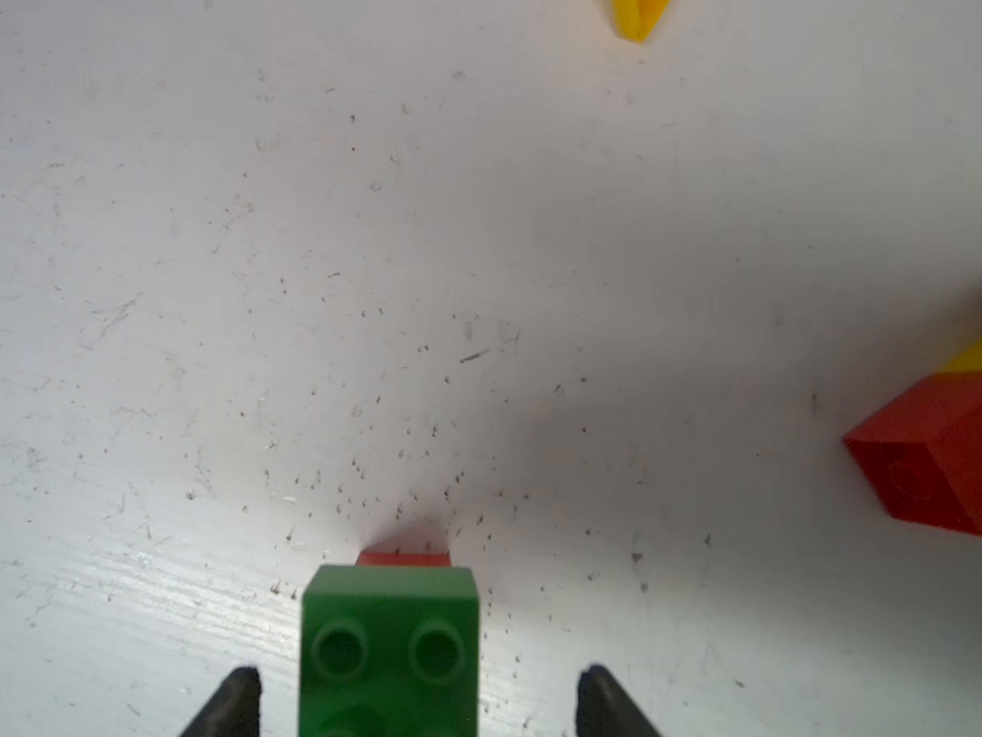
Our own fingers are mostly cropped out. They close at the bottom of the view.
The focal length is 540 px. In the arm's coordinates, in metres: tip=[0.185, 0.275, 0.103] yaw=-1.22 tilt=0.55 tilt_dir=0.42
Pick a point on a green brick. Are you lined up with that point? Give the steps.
Green brick: at (389, 622)
Going straight down, the gripper lands at: (423, 696)
Gap right in the picture ≈ -0.006 m
Gap up in the picture ≈ 0.014 m
Picture right, in the arm's axes = (cos(yaw), sin(yaw)) = (cos(-1.22), sin(-1.22)) = (0.344, -0.939)
Picture up, in the arm's axes = (-sin(yaw), cos(yaw)) = (0.939, 0.344)
Move = gap right · picture right + gap up · picture up = -0.006 · (0.344, -0.939) + 0.014 · (0.939, 0.344) = (0.011, 0.010) m
Goal = tip + move = (0.185, 0.275) + (0.011, 0.010) = (0.196, 0.285) m
Length of the move = √(0.011² + 0.010²) = 0.015 m
Lined up (within 0.02 m)? 0.015 < 0.02, so yes
